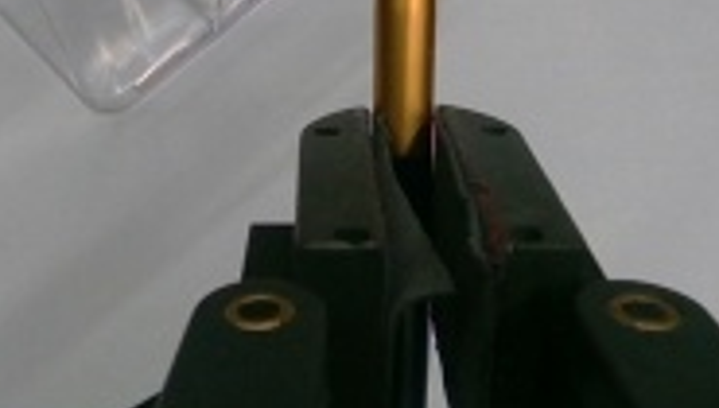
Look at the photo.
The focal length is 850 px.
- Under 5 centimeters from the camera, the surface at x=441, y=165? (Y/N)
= N.
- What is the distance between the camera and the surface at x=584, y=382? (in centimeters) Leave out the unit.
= 7.4
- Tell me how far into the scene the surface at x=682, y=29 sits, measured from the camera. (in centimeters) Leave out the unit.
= 25.6
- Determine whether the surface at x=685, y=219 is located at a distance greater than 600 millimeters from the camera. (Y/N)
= N.
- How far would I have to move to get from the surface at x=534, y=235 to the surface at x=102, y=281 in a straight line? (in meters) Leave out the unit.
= 0.155
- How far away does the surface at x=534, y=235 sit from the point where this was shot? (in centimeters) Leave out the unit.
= 8.3
